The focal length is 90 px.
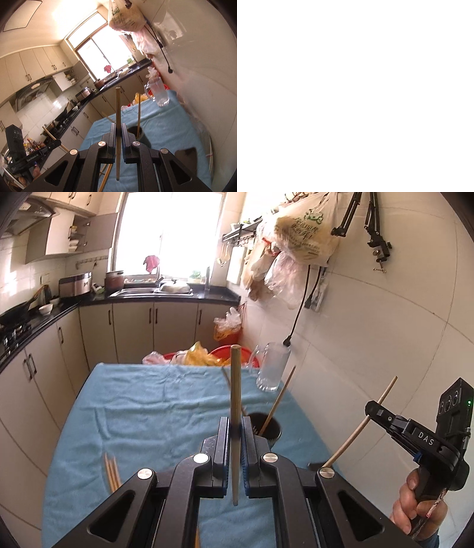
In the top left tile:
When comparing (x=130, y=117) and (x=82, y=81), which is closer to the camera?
(x=130, y=117)

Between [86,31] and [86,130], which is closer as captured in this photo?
[86,130]

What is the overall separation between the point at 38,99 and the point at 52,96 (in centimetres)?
37.0

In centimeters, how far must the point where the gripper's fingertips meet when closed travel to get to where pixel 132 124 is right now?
39.7

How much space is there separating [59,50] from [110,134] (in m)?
2.66

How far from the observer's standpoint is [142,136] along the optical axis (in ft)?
0.91

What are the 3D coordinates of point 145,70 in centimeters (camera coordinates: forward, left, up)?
(137.8, -46.6, 51.7)

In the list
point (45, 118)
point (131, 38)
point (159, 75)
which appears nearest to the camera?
point (159, 75)

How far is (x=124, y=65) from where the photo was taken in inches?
77.74

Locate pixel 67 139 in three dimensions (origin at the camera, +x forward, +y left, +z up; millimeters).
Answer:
(1071, 703, -529)

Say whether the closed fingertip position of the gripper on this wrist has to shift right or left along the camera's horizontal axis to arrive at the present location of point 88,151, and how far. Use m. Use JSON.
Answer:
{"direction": "left", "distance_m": 0.026}

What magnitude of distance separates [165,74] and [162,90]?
1.852ft

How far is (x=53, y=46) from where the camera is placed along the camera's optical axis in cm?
159.5

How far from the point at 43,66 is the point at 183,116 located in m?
2.11

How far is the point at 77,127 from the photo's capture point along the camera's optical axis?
133.5cm

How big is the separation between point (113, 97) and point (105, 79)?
75.1 centimetres

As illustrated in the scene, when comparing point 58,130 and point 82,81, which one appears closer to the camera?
point 58,130

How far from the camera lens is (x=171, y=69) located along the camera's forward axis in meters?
0.55

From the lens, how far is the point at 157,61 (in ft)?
2.98

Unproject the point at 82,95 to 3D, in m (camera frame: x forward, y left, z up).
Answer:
(1.801, 0.711, 0.144)

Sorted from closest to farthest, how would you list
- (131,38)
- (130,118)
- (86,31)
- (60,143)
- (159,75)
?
(60,143), (130,118), (159,75), (131,38), (86,31)

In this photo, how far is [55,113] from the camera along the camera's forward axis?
1.57 meters

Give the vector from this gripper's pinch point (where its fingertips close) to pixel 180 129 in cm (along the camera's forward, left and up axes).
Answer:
(15.8, -25.3, -7.5)

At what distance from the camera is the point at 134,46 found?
1572 mm

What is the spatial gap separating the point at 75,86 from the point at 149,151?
8.732ft

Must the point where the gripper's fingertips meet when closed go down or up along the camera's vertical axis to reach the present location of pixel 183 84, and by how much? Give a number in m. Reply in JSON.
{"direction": "up", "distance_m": 0.157}

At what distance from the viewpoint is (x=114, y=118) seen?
68.7 cm
